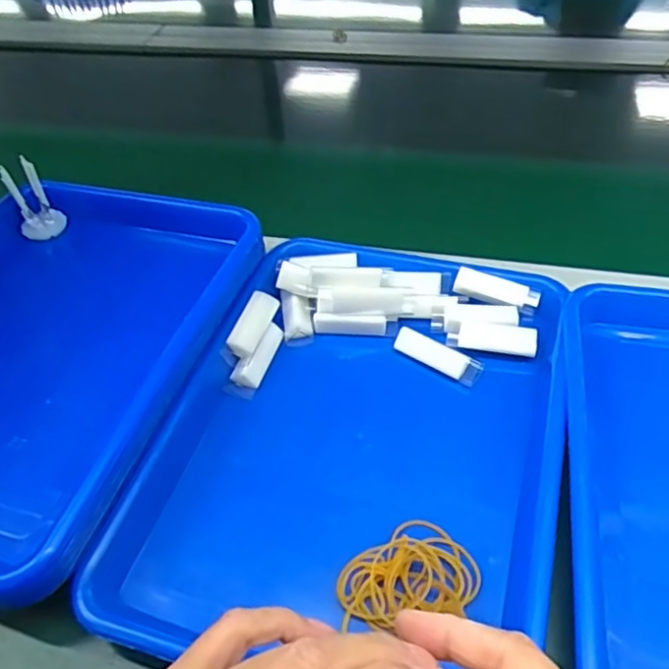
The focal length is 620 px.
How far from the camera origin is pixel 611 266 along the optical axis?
245.6 centimetres

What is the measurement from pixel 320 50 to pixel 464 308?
3.063ft

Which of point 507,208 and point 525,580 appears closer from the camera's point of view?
point 525,580

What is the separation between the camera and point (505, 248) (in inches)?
97.60

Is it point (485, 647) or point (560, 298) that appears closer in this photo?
point (485, 647)

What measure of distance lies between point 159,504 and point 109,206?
0.30 metres

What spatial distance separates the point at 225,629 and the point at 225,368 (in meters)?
0.24

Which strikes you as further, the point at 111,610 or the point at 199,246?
the point at 199,246

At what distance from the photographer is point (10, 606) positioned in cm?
32.7

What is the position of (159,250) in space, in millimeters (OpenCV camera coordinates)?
(-157, -76, 559)

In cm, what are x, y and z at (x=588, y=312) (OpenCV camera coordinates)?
(18.3, -1.6, 44.7)

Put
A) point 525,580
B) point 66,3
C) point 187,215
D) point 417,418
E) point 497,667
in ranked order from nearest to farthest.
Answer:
point 497,667 < point 525,580 < point 417,418 < point 187,215 < point 66,3

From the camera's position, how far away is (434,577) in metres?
0.34

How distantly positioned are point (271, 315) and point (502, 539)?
0.743 feet

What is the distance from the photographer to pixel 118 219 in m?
0.56

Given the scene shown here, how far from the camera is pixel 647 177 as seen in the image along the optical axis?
2302 millimetres

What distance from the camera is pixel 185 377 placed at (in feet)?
1.39

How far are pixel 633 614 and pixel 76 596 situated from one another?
0.987 feet

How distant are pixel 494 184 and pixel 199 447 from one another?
213.5cm

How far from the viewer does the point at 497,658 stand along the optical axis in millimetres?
214

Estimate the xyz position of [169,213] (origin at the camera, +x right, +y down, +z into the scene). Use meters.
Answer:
(-0.147, -0.107, 0.553)

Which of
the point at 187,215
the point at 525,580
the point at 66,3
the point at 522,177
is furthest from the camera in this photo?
the point at 522,177

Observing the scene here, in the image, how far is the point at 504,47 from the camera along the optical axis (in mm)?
1550
